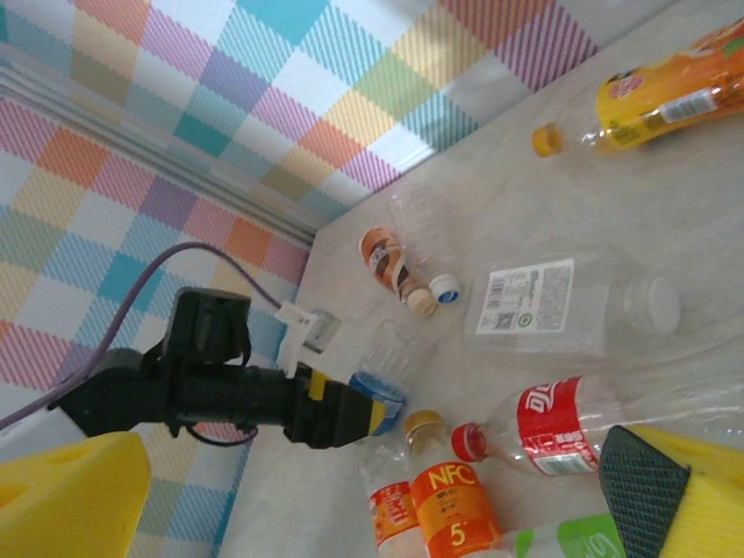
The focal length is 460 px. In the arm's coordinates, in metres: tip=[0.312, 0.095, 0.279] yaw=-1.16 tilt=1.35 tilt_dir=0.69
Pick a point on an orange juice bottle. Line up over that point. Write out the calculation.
Orange juice bottle: at (695, 86)
Spot straight below the gripper: right of the image
Error right in the image ≈ 0.109 m (measured in the arm's xy plane; from this camera angle, the point appears left of the landing spot)
Error up in the image ≈ 0.281 m
Image right, in the arm's axes = (cos(yaw), sin(yaw)) = (cos(-1.16), sin(-1.16)) = (0.399, -0.917)
Image up, in the arm's axes = (-sin(yaw), cos(yaw)) = (0.917, 0.399)
Move = error right × image right + error up × image up = 0.109 × (0.399, -0.917) + 0.281 × (0.917, 0.399) = (0.301, 0.012) m
New position = tip + move = (0.312, 0.095) + (0.301, 0.012) = (0.613, 0.107) m
Length of the move = √(0.301² + 0.012²) = 0.301 m
Lined up to begin with (within 0.02 m)? 0.301 ≥ 0.02, so no
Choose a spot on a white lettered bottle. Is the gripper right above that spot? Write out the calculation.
White lettered bottle: at (458, 522)
Spot straight below the gripper: right of the image
Error right in the image ≈ -0.166 m
Error up in the image ≈ 0.060 m
Image right, in the arm's axes = (cos(yaw), sin(yaw)) = (cos(-1.16), sin(-1.16)) = (0.399, -0.917)
Image up, in the arm's axes = (-sin(yaw), cos(yaw)) = (0.917, 0.399)
Move = error right × image right + error up × image up = -0.166 × (0.399, -0.917) + 0.060 × (0.917, 0.399) = (-0.011, 0.176) m
New position = tip + move = (0.312, 0.095) + (-0.011, 0.176) = (0.301, 0.271) m
Length of the move = √((-0.011)² + 0.176²) = 0.176 m
Lined up (within 0.02 m)? 0.176 ≥ 0.02, so no
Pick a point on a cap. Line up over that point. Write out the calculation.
Cap: at (445, 287)
Spot straight below the gripper: right of the image
Error right in the image ≈ -0.164 m
Error up in the image ≈ 0.303 m
Image right, in the arm's axes = (cos(yaw), sin(yaw)) = (cos(-1.16), sin(-1.16)) = (0.399, -0.917)
Image up, in the arm's axes = (-sin(yaw), cos(yaw)) = (0.917, 0.399)
Move = error right × image right + error up × image up = -0.164 × (0.399, -0.917) + 0.303 × (0.917, 0.399) = (0.212, 0.271) m
New position = tip + move = (0.312, 0.095) + (0.212, 0.271) = (0.524, 0.366) m
Length of the move = √(0.212² + 0.271²) = 0.344 m
Lined up to begin with (within 0.02 m)? 0.344 ≥ 0.02, so no
